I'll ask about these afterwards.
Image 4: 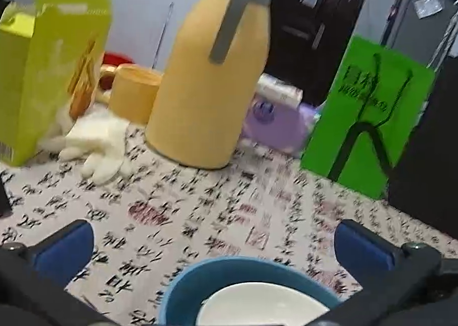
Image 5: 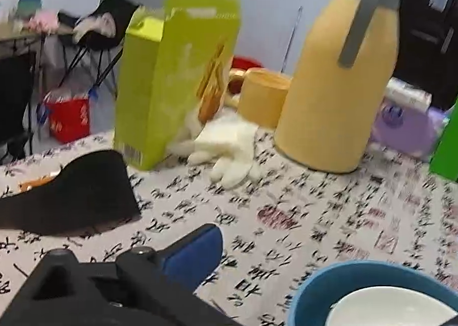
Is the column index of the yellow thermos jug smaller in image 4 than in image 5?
yes
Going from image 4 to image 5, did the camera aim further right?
no
